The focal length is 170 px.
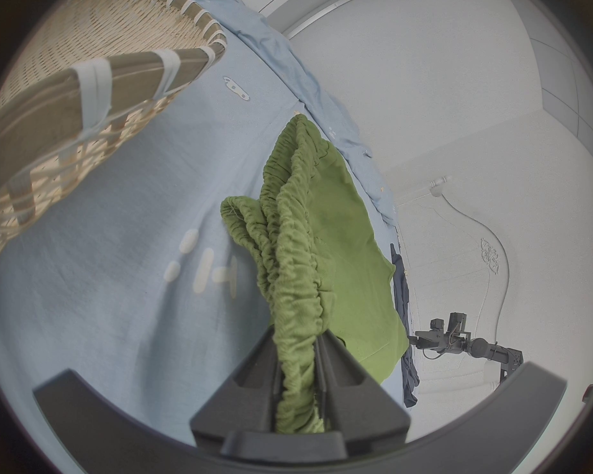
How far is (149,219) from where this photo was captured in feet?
0.24

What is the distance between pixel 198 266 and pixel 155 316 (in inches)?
1.48

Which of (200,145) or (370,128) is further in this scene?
(370,128)

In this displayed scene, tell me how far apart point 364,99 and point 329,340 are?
1.68 m

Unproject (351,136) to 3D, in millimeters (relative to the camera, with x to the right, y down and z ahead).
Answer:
(205, -376, 545)

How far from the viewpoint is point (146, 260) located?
0.223 feet

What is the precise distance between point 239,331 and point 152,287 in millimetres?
59

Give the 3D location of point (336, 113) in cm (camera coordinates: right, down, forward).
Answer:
(13.2, -41.3, 47.1)

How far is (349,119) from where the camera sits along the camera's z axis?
0.62 m

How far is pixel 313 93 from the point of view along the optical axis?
0.41 m

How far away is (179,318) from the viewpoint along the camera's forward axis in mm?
72

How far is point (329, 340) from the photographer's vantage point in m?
0.07

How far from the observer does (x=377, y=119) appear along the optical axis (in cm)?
120.8

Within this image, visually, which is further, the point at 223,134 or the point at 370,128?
the point at 370,128

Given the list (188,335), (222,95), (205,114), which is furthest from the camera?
(222,95)

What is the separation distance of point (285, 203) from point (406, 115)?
5.882ft

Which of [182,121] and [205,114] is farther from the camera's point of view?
[205,114]

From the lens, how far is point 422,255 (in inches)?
35.81

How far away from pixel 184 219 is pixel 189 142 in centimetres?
6.7

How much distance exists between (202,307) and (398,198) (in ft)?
5.00

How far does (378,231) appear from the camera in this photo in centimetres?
58.9

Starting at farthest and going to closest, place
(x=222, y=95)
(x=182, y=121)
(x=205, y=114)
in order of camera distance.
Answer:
(x=222, y=95)
(x=205, y=114)
(x=182, y=121)

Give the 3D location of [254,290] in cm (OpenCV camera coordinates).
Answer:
(-3.0, 3.9, 11.5)
